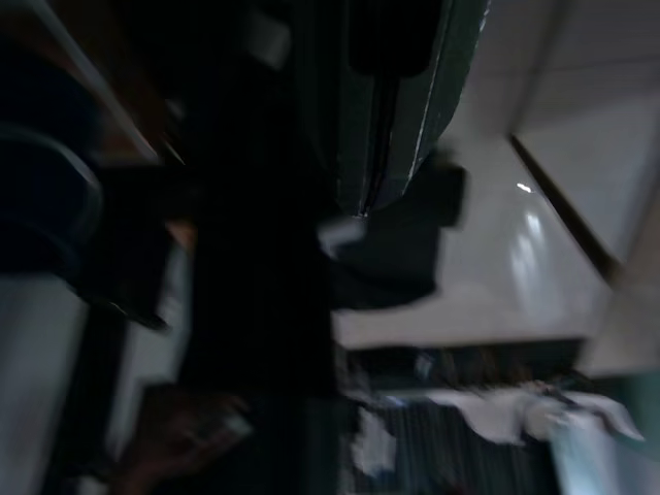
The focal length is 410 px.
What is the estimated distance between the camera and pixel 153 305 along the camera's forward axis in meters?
1.05

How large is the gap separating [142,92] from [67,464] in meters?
0.86

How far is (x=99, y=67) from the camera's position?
0.84m

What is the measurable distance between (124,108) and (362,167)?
981mm

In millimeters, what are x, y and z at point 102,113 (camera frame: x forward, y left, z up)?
(888, 499, 303)

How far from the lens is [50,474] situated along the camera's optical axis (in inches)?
33.15

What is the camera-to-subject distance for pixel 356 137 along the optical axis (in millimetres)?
75

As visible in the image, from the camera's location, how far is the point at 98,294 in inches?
36.07

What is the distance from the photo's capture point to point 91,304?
94.8 cm

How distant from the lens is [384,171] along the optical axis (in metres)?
0.08

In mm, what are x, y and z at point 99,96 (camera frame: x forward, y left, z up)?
(865, 493, 332)

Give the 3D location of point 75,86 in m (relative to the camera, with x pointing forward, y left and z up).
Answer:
(0.820, 0.516, 0.336)

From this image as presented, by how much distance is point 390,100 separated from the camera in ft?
0.22

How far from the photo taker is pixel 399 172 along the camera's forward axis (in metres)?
0.09
